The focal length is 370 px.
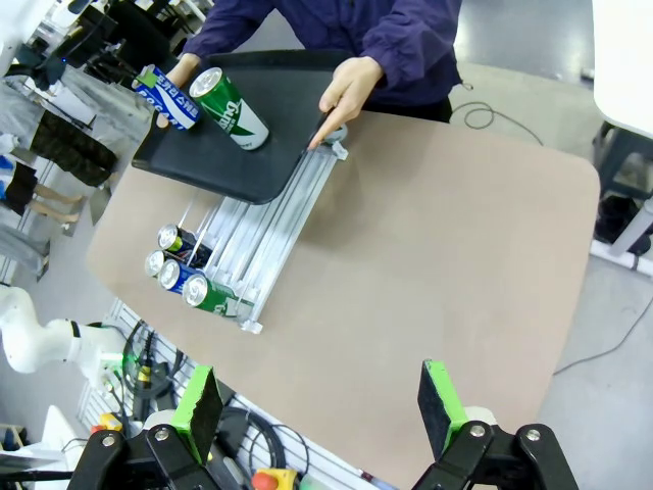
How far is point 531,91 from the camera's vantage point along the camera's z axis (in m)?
1.526

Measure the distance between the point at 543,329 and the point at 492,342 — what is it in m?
0.079

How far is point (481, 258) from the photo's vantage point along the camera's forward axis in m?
0.535

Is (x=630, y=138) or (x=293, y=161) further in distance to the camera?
(x=630, y=138)

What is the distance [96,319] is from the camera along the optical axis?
225.6cm

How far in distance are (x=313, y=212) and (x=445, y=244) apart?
24.7 cm

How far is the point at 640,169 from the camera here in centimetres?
118.5

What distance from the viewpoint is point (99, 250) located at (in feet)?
3.107

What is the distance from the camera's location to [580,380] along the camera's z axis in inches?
43.38

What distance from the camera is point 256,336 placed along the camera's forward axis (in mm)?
647

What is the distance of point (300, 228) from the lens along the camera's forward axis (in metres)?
0.675

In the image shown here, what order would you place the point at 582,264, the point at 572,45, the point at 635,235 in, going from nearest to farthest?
1. the point at 582,264
2. the point at 635,235
3. the point at 572,45

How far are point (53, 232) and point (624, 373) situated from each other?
4405mm

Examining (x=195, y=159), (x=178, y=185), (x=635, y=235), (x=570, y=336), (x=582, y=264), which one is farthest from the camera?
(x=570, y=336)

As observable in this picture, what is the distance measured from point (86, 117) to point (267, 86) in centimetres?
371.8

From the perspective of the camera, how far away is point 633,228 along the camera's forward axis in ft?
3.031

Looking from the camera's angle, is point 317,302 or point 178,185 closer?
point 317,302

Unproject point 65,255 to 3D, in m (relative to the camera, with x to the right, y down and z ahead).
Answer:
(-2.327, 0.001, 2.733)

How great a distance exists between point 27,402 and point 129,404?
2.829 meters

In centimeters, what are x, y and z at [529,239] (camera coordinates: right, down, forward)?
(31.0, -2.5, 51.4)

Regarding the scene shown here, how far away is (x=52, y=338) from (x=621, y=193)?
1.999m

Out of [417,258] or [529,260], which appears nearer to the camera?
[529,260]

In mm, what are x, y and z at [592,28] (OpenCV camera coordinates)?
(1557, -1337, 1470)
